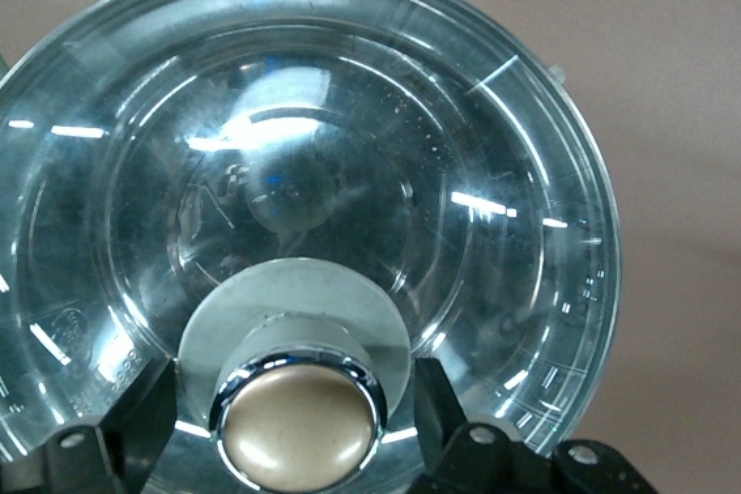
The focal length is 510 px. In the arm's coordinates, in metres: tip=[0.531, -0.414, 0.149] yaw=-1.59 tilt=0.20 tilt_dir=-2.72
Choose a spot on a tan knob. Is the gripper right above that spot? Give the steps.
Tan knob: pixel (298, 431)
Where the gripper would land: (295, 377)
Error right in the image ~ 0.001 m
Error up in the image ~ 0.012 m, ignoring height (the point only appears below the landing spot because of the viewpoint)
Image right, in the arm's axes = (cos(yaw), sin(yaw)) = (cos(-1.59), sin(-1.59)) = (-0.019, -1.000)
Image up, in the arm's axes = (-sin(yaw), cos(yaw)) = (1.000, -0.019)
Move = error right * image right + error up * image up = 0.001 * (-0.019, -1.000) + 0.012 * (1.000, -0.019) = (0.012, -0.001) m
New position = tip + move = (0.531, -0.414) + (0.012, -0.001) = (0.543, -0.415) m
Distance to move = sqrt(0.012**2 + (-0.001)**2) = 0.012 m
Lined up (within 0.02 m)? 0.012 < 0.02, so yes
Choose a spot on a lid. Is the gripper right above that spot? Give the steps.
Lid: pixel (239, 114)
Where the gripper would land: (295, 377)
Error right in the image ~ -0.017 m
Error up in the image ~ 0.079 m
Image right, in the arm's axes = (cos(yaw), sin(yaw)) = (cos(-1.59), sin(-1.59)) = (-0.019, -1.000)
Image up, in the arm's axes = (-sin(yaw), cos(yaw)) = (1.000, -0.019)
Move = error right * image right + error up * image up = -0.017 * (-0.019, -1.000) + 0.079 * (1.000, -0.019) = (0.079, 0.015) m
New position = tip + move = (0.531, -0.414) + (0.079, 0.015) = (0.610, -0.399) m
Distance to move = sqrt(0.079**2 + 0.015**2) = 0.080 m
Lined up (within 0.02 m)? 0.080 >= 0.02, so no
